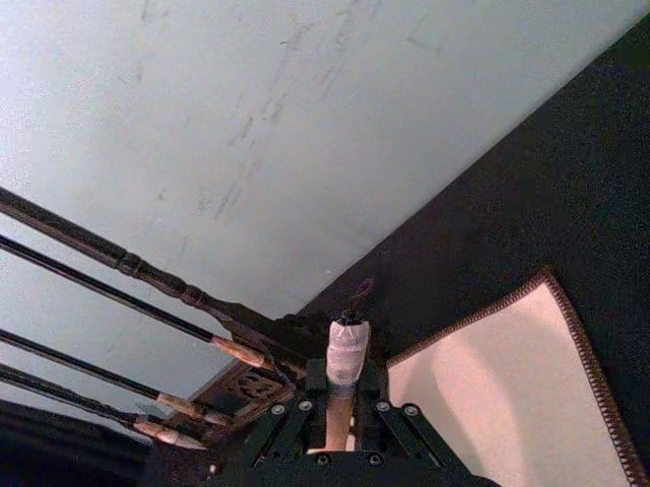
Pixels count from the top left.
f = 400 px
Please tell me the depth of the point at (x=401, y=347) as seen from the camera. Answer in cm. 31.5 centimetres.
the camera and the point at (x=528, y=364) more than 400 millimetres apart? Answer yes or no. No.
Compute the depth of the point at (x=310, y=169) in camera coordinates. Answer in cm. 38.8 centimetres.
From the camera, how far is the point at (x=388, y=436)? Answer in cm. 13.0 centimetres.
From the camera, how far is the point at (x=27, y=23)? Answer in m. 0.317 metres.
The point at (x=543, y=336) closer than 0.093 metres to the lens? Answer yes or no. No.
